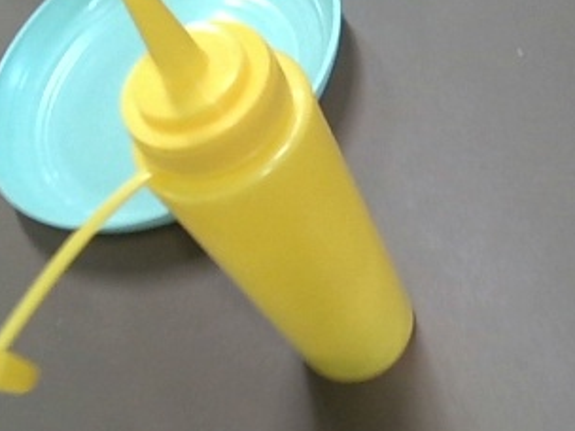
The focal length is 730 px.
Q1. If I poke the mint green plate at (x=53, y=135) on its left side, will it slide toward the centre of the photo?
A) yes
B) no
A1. A

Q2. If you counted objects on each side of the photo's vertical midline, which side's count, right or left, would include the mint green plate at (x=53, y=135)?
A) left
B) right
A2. A

